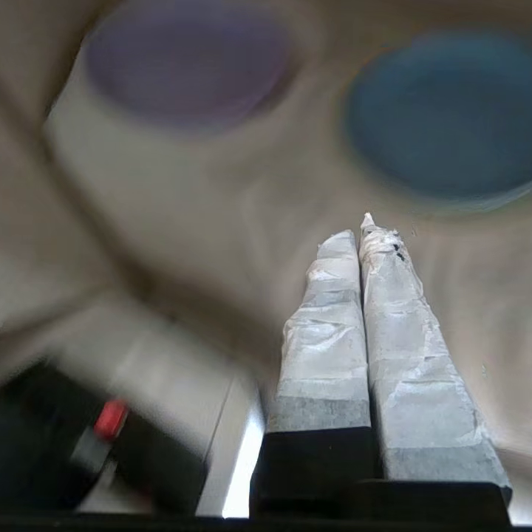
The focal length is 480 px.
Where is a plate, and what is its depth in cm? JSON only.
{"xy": [188, 63], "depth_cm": 47.0}
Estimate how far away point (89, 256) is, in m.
0.69
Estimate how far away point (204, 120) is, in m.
0.43
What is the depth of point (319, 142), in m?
0.42
